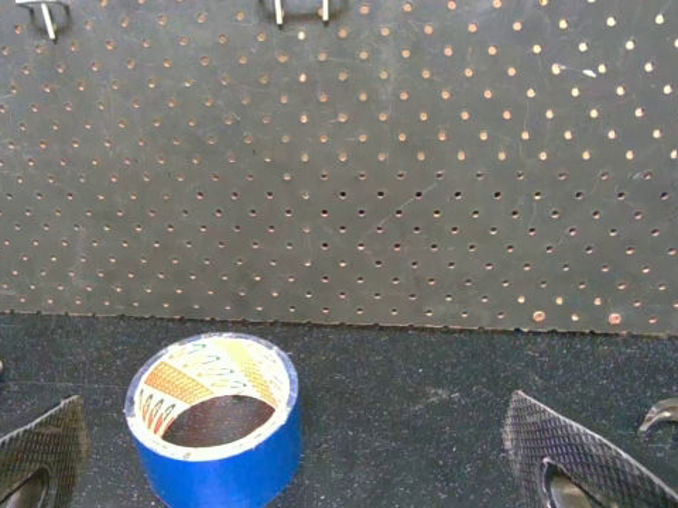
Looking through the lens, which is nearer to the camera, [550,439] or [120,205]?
[550,439]

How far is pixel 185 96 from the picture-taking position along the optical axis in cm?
30.6

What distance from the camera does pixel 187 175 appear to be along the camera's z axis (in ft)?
1.076

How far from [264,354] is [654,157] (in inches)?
10.59

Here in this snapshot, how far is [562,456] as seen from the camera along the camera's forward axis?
0.268 ft

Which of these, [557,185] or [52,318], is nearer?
[557,185]

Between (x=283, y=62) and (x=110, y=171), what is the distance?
15.1 centimetres

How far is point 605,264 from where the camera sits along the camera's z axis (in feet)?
1.095

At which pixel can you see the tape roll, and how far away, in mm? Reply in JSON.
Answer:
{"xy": [215, 421], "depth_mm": 282}

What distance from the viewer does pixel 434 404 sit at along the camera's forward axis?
298 mm

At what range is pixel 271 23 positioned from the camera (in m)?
0.286

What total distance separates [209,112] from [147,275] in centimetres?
14.2

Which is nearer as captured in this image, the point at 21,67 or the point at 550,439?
the point at 550,439

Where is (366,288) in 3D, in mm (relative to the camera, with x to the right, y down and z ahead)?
(20, 26, 353)

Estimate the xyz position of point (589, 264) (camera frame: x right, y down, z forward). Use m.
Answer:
(0.171, 0.007, 0.334)

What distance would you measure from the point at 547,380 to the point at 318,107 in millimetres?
234

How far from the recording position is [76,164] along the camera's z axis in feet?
1.076

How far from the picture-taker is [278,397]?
0.900 feet
